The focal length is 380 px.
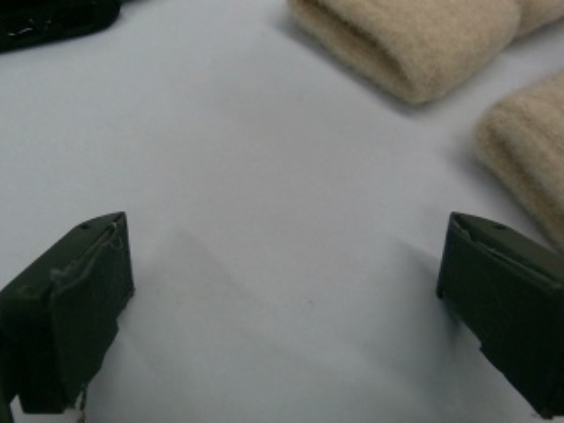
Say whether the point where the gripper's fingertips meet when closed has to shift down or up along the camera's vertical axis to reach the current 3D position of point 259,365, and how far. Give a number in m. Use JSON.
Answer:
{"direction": "down", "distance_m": 0.032}

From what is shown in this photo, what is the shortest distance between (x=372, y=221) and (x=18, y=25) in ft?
0.51

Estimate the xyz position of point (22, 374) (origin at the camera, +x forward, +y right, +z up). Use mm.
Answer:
(58, -41, -26)

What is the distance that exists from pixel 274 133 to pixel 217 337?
0.07 meters

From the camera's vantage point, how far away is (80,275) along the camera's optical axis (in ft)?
0.21

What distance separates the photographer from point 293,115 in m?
0.14

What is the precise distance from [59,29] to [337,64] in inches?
4.38

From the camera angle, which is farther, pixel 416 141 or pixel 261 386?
pixel 416 141

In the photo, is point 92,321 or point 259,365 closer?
point 92,321

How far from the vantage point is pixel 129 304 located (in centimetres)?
9.9

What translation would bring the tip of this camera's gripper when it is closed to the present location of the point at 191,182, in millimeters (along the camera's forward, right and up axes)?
(6, -29, 16)

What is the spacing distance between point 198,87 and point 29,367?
0.11m

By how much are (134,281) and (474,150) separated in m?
0.12

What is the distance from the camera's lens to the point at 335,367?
0.10m

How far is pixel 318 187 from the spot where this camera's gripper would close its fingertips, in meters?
0.02

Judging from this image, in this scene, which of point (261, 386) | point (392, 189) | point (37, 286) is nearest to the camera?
point (37, 286)

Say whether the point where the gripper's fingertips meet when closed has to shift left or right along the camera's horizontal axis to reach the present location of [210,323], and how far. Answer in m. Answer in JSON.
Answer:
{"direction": "left", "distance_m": 0.019}

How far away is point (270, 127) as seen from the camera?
0.431 feet

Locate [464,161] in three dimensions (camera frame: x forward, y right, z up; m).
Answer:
(0.130, 0.060, 0.017)

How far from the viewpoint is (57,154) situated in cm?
12.1

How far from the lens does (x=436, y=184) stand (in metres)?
0.12

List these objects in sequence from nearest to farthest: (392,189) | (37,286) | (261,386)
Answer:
1. (37,286)
2. (261,386)
3. (392,189)

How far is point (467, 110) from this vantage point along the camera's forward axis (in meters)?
0.14

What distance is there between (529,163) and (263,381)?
0.307ft

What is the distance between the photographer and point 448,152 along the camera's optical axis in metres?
0.13

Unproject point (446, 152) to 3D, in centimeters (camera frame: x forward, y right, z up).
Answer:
(13.1, 5.4, 2.0)

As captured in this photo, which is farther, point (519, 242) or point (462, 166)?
point (462, 166)
